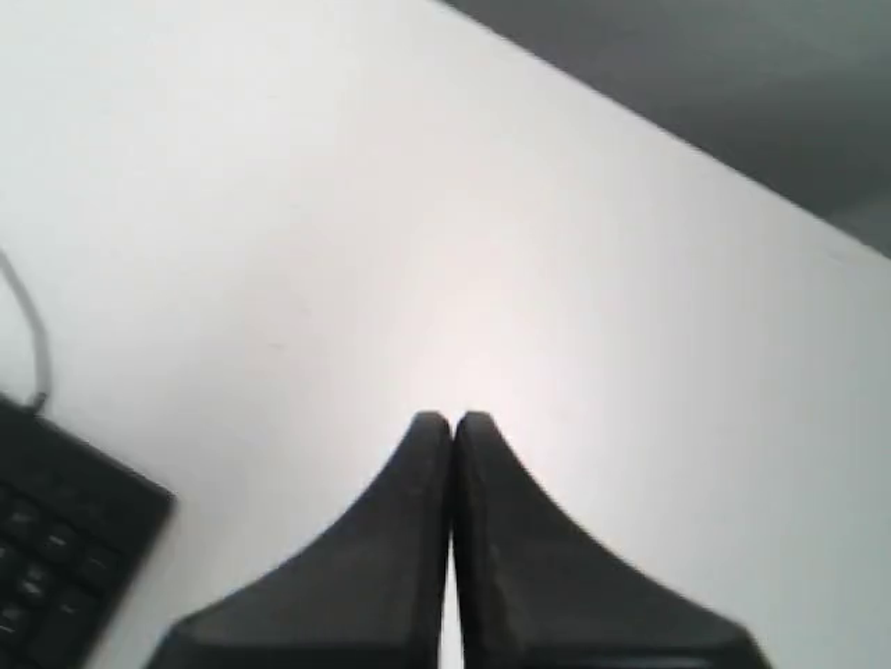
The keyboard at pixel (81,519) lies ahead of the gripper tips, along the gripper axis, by 16.6 cm.
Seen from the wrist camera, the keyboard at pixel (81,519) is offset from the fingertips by 16.7 cm to the left.
